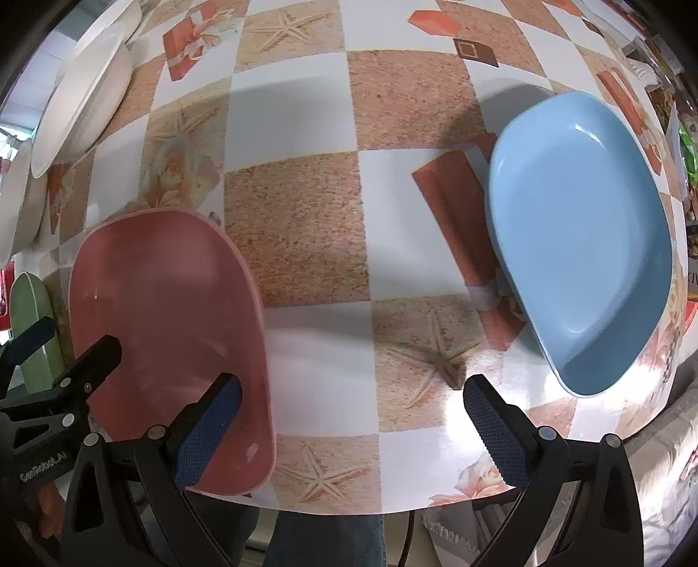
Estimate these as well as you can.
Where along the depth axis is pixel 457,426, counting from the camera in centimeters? I'd say 11.9 centimeters.
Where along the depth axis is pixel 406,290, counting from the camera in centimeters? I'd say 11.1 centimeters.
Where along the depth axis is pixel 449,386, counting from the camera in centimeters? I'd say 11.6 centimeters.
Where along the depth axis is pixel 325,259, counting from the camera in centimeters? I'd say 11.1 centimeters.
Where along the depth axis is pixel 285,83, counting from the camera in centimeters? I'd say 9.9 centimeters.
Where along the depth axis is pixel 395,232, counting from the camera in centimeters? I'd say 10.8 centimeters.
